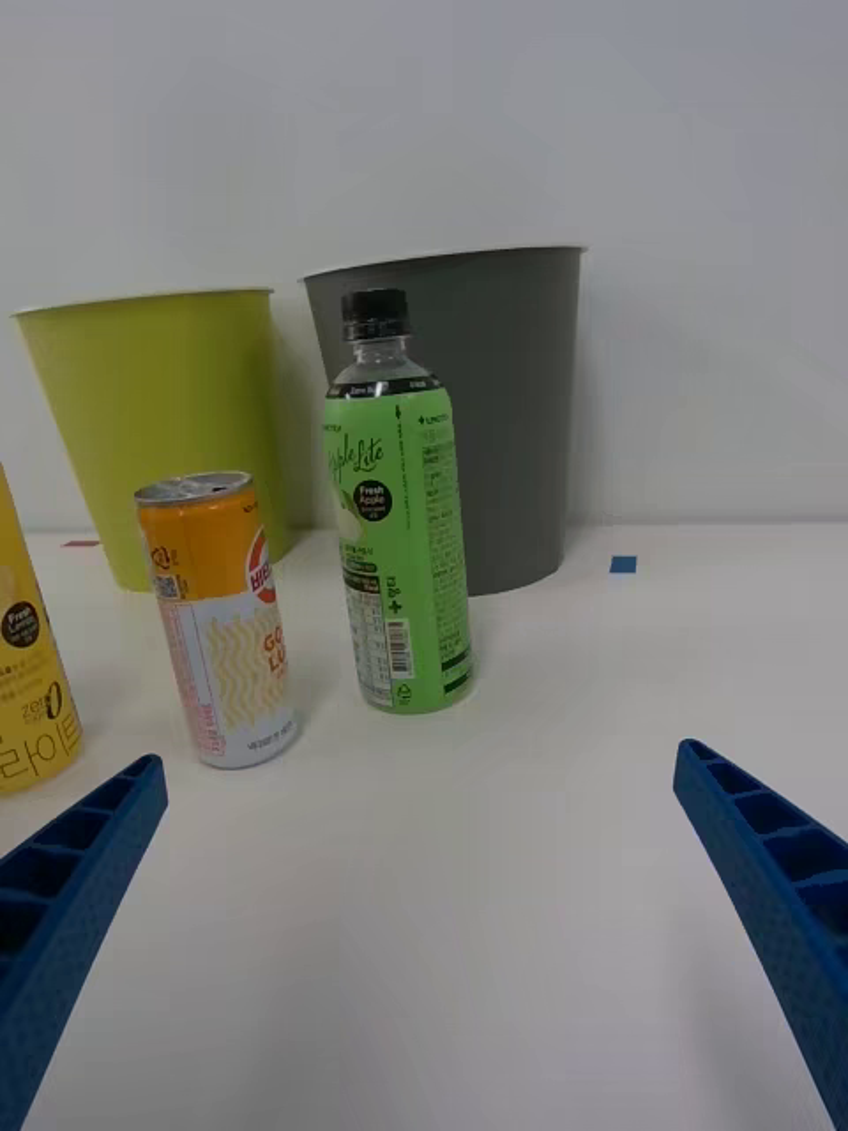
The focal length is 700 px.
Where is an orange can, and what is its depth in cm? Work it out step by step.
Pixel: (219, 615)
Edge pixels: (191, 476), (252, 765)
Size in pixels = √((252 - 191)² + (765 - 476)²) = 295 px
Actual size ≈ 13.8 cm
Distance = focal length × actual size / size in pixels = 700 × 13.8 / 295 = 32.7 cm
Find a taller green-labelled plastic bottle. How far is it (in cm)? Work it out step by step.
Pixel: (401, 515)
Edge pixels: (376, 288), (413, 712)
Size in pixels = √((413 - 376)² + (712 - 288)²) = 426 px
Actual size ≈ 20.7 cm
Distance = focal length × actual size / size in pixels = 700 × 20.7 / 426 = 34.0 cm
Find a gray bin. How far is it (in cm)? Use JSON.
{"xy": [488, 409], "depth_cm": 45.3}
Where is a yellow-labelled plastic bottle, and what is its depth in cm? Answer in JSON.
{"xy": [29, 672], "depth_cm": 32.1}
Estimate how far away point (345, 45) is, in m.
0.539
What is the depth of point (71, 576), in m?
0.644
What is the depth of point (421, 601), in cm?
33.8
